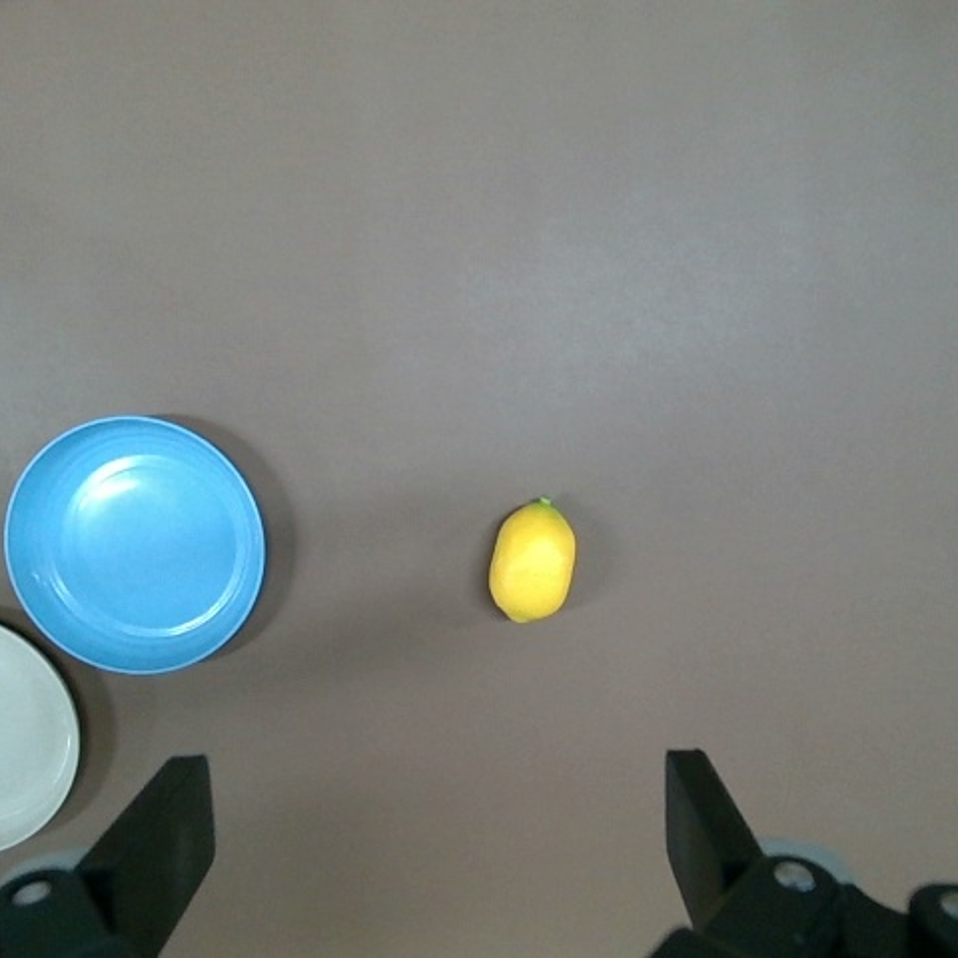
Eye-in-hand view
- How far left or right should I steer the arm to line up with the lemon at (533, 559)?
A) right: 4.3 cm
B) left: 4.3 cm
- A) right: 4.3 cm
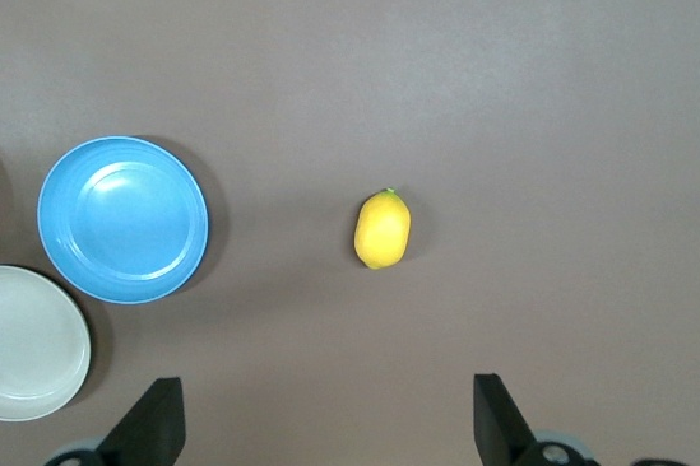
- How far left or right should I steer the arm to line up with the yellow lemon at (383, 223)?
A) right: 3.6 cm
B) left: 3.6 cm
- A) right: 3.6 cm
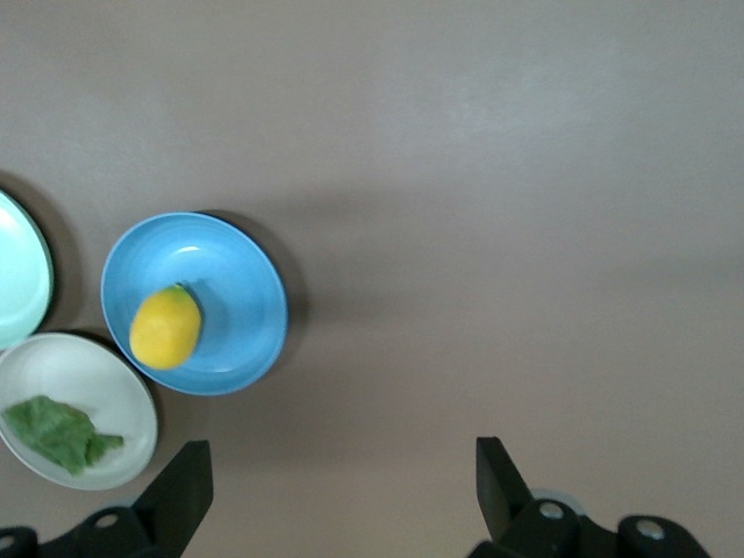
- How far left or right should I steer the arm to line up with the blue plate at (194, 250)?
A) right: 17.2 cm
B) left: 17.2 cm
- B) left: 17.2 cm
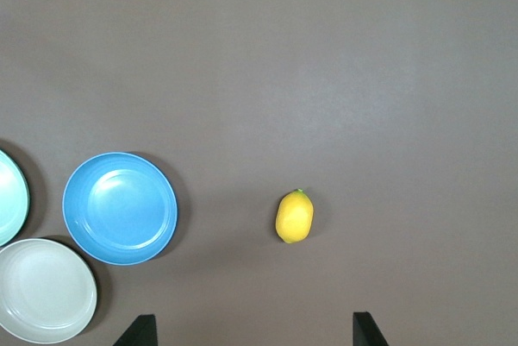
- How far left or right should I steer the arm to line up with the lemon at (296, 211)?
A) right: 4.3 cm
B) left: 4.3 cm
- A) right: 4.3 cm
